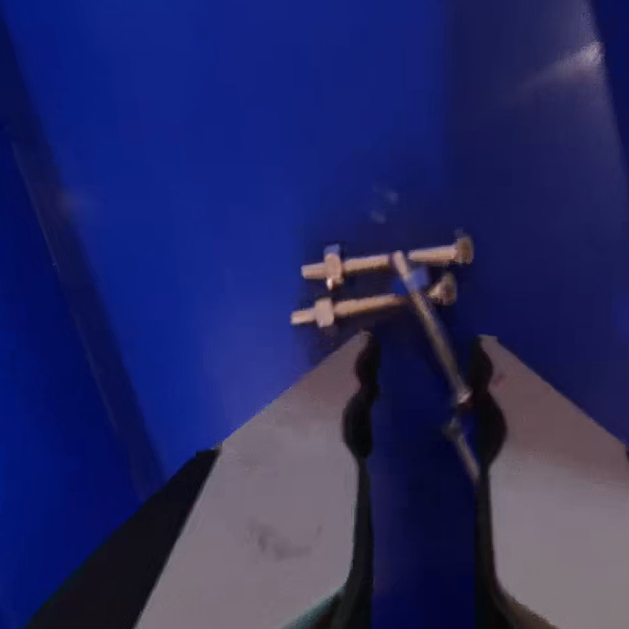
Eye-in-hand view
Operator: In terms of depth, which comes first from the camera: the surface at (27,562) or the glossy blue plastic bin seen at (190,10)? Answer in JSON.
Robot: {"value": "surface at (27,562)"}
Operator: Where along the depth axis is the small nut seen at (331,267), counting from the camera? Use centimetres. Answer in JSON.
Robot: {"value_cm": 15.6}
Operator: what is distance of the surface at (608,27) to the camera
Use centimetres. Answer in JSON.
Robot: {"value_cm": 14.1}
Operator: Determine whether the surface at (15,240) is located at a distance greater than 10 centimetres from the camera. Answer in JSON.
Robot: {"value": true}
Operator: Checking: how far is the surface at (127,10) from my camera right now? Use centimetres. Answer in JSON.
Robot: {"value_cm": 17.2}
